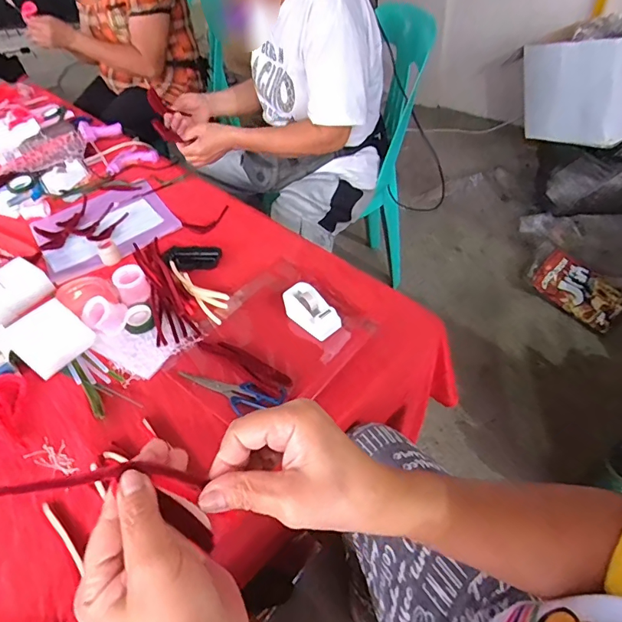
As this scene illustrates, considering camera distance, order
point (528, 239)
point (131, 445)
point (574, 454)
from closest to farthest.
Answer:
point (131, 445) < point (574, 454) < point (528, 239)

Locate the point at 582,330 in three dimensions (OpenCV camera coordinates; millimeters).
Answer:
(802, 58, 1299)

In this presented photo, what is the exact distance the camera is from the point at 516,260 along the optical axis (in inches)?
61.10

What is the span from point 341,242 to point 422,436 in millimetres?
813

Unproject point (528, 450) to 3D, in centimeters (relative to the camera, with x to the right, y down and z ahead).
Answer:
(55.1, 35.1, 111.1)

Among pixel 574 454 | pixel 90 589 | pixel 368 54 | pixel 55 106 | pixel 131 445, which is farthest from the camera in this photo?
pixel 55 106

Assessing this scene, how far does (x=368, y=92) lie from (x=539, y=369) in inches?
34.70

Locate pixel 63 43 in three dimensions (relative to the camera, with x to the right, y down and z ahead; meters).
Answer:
(-0.782, -0.847, 1.392)

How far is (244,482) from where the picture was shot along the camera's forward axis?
265mm

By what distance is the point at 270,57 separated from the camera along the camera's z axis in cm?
100.8

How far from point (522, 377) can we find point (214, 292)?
0.929 meters

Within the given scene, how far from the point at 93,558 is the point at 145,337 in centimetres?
54.0

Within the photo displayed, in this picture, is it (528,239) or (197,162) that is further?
(528,239)

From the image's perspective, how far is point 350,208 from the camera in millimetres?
1079

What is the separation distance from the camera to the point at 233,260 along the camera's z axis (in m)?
0.875

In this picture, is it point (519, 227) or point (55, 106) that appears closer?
point (55, 106)

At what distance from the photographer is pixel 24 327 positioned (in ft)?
2.273

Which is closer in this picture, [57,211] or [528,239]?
[57,211]

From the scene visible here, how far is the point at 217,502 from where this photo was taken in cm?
26.4

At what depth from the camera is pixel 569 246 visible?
5.198ft

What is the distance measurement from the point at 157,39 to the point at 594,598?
5.708 ft

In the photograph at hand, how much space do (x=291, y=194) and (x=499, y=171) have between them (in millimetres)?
1300

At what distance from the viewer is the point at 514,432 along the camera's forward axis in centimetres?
114.8
